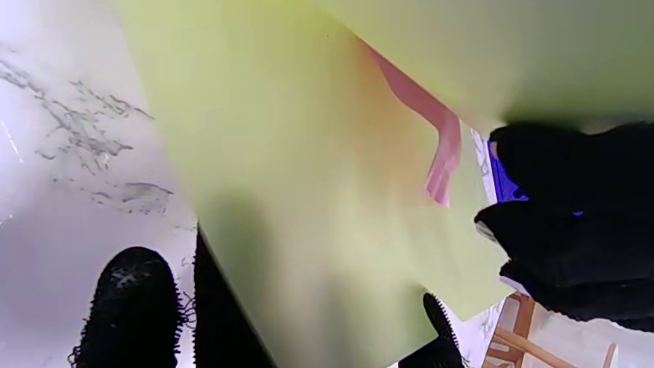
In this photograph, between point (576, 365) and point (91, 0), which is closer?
point (91, 0)

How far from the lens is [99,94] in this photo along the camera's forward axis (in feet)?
0.587

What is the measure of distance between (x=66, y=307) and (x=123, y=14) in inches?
4.31

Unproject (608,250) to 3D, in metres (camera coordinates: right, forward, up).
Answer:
(0.067, 0.101, -0.016)

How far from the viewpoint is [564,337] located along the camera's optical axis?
25.32 inches

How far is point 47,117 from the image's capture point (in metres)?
0.165

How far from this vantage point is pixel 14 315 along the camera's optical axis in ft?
0.510

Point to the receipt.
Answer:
(424, 121)

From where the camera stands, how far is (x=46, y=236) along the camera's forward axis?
164mm

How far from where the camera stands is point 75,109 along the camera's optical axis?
172 millimetres

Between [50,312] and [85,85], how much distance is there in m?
0.080

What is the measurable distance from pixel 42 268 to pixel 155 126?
0.221ft

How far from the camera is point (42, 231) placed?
0.532 ft

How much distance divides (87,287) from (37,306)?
17 millimetres

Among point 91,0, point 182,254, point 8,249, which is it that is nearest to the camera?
point 8,249

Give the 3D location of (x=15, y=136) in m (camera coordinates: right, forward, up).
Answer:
(-0.099, 0.158, 0.014)

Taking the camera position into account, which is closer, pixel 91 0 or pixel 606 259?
pixel 606 259

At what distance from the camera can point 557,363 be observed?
614 millimetres
